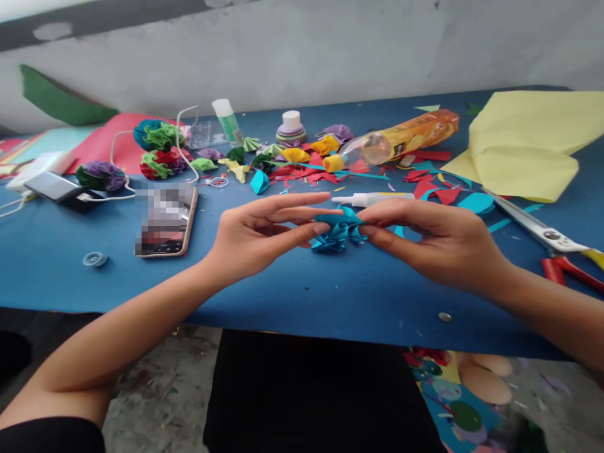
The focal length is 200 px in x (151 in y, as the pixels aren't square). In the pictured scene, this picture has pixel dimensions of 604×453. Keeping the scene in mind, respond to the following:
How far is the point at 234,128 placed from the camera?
0.341m

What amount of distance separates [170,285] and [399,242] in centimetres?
18.8

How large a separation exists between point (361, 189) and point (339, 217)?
0.611 feet

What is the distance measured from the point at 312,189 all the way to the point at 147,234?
0.866 ft

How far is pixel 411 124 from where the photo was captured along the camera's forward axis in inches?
12.30

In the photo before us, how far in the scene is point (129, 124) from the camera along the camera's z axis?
1.400 ft

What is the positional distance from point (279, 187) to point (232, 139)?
6.67 inches

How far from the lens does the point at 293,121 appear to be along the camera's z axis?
359 millimetres

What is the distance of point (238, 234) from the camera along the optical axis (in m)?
0.147

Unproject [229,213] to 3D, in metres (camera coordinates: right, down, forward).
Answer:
(-0.057, -0.013, 0.147)

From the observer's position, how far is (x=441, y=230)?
146mm

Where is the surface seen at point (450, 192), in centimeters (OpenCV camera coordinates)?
(20.2, -6.2, 31.0)

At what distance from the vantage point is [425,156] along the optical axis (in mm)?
353

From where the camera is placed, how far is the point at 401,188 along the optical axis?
32.1cm

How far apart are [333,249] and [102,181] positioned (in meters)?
0.419

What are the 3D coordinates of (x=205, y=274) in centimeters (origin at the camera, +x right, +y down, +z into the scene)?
(-7.8, 5.1, 15.2)

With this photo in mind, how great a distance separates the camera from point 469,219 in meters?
0.141

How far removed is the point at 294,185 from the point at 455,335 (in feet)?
0.975
